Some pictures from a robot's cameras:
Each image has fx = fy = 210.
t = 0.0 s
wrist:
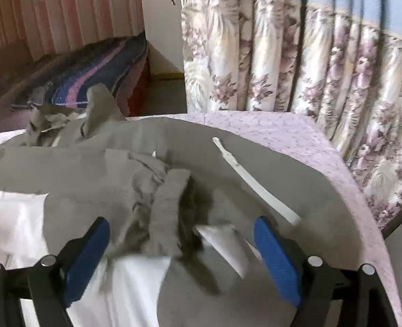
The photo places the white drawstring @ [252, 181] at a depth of 230 millimetres.
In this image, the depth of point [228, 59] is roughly 337 millimetres.
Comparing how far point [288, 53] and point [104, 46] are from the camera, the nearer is point [288, 53].
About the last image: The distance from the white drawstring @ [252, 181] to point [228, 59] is 228 millimetres.
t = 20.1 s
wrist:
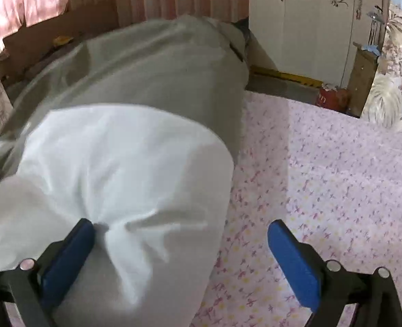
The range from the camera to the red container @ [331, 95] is 1503 millimetres.
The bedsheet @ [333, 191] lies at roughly 190 millimetres from the camera.
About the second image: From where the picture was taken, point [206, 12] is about 2406 millimetres away.
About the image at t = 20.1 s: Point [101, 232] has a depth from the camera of 100 millimetres.
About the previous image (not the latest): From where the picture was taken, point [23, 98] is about 1092 millimetres away.
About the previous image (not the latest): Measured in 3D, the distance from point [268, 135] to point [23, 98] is 1656 millimetres.
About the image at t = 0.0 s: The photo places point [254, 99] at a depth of 404 millimetres.
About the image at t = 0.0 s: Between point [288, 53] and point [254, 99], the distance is 122 millimetres.
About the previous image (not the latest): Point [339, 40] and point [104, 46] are 2457 millimetres apart.
